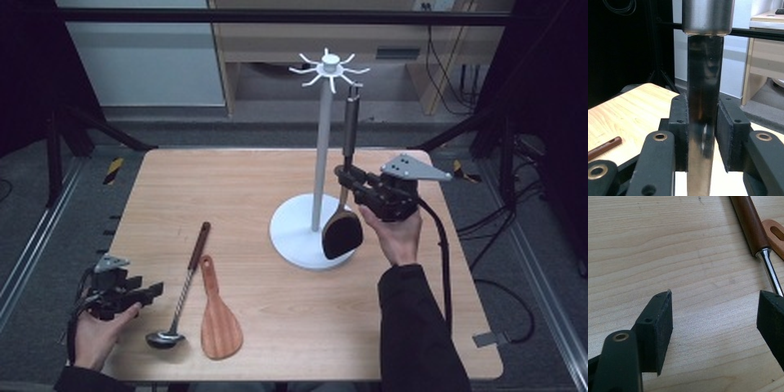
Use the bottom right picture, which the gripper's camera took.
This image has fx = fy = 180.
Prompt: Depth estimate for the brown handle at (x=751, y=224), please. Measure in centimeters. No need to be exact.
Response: approx. 16 cm

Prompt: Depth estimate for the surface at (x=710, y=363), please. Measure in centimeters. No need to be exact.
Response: approx. 12 cm

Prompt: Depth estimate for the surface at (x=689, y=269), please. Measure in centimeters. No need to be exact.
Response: approx. 15 cm

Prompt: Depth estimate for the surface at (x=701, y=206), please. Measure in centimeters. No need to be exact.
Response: approx. 18 cm

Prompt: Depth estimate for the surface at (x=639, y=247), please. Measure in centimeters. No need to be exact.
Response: approx. 16 cm

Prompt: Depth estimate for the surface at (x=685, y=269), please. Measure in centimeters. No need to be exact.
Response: approx. 15 cm

